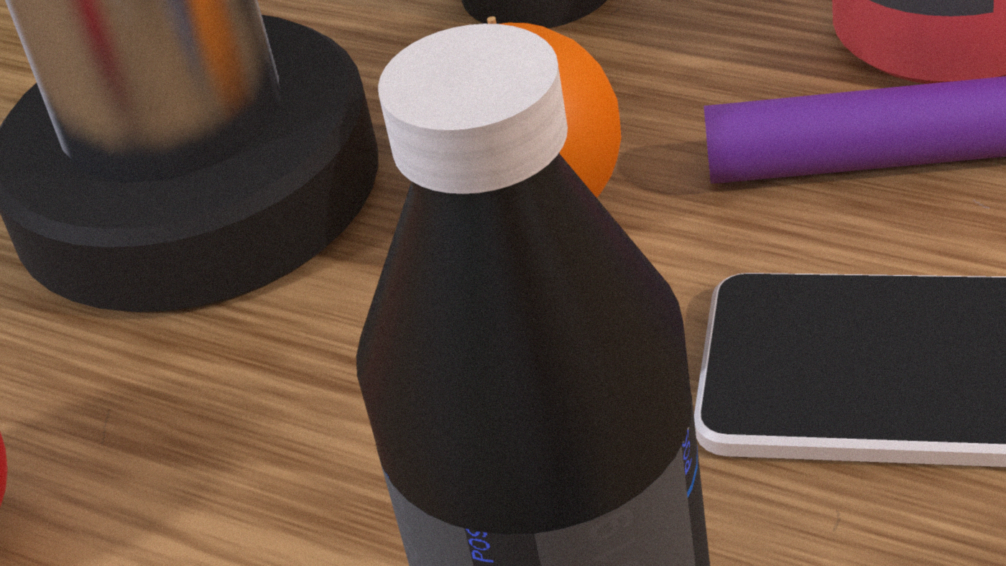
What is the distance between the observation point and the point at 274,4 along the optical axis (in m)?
0.703

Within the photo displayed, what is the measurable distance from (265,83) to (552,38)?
0.314ft

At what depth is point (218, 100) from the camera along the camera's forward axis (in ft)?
1.827

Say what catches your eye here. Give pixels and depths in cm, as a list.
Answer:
- bottle [520,332]: 30.5 cm

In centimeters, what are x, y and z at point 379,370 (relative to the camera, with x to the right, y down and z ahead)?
(-2.2, 1.6, 32.2)

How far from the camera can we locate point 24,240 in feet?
1.877

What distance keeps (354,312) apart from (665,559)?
23.2cm

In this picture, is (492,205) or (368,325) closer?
(492,205)

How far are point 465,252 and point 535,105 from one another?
3.0 centimetres

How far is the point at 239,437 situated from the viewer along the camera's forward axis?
52.4 cm

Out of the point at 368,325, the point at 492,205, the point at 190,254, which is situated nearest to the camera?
the point at 492,205

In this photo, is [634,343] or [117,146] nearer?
[634,343]

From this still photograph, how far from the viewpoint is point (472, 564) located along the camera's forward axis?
1.097ft

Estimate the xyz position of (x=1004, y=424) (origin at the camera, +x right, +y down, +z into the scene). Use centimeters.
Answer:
(13.2, 3.7, 47.4)

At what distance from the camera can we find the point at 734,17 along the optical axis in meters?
0.650

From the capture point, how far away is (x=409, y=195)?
0.311 m

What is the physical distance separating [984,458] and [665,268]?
0.122 m

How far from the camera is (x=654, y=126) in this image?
608 millimetres
